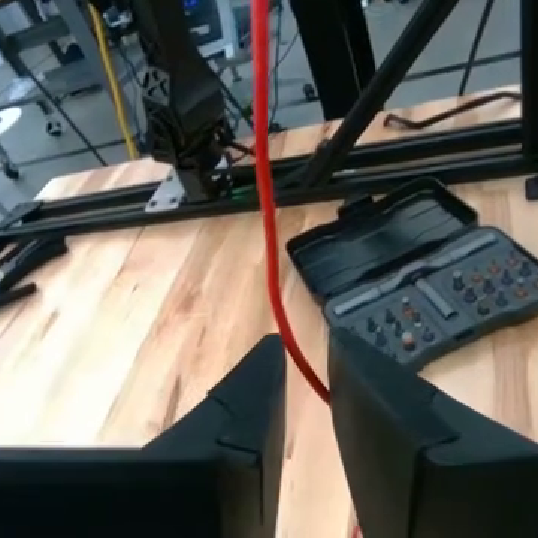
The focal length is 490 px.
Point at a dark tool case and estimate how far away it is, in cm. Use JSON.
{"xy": [423, 278], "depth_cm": 38.1}
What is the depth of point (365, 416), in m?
0.077
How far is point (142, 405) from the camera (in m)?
0.416
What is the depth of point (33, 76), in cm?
329.7
